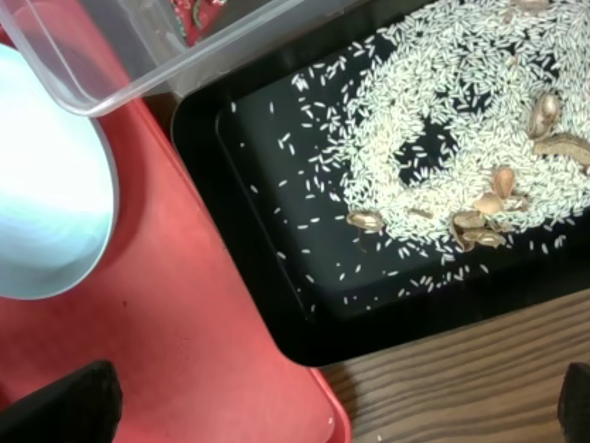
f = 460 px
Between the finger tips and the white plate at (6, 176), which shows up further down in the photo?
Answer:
The finger tips are further down in the photo.
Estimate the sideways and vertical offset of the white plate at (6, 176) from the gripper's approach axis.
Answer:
The gripper should go 24.8 cm left and 4.2 cm down.
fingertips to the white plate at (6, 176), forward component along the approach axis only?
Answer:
Around 24.4 cm to go.
